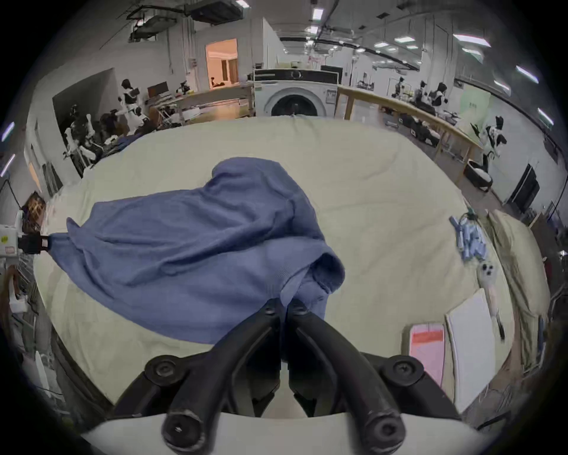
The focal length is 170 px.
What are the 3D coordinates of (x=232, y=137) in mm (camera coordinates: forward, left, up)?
(531, 185, 321)

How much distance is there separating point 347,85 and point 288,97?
45.0cm

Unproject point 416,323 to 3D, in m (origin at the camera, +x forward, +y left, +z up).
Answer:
(0.164, -0.188, -0.137)

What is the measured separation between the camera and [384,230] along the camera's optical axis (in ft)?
0.879

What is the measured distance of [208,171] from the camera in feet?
1.255

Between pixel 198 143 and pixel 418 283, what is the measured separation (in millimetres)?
733

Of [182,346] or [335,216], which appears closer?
[182,346]

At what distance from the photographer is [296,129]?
22.67 inches

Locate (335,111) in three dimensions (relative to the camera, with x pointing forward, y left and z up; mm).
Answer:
(1020, -380, 857)

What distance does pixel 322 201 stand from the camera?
0.309m

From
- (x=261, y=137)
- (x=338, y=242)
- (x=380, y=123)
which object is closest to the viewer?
(x=338, y=242)

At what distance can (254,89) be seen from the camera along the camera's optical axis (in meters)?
0.921

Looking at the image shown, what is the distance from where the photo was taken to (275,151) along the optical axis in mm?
442

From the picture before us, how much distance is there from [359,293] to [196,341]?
0.207 meters

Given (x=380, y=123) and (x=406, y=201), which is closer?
(x=406, y=201)

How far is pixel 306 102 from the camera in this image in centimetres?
100.0

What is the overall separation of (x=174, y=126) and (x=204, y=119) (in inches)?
103.46

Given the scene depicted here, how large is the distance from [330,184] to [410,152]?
0.530 meters

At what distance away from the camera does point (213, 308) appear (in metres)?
0.146

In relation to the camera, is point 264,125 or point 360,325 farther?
point 264,125

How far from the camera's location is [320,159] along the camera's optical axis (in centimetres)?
41.2

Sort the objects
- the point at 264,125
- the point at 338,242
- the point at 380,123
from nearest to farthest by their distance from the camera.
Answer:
the point at 338,242, the point at 264,125, the point at 380,123

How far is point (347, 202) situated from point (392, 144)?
0.520m
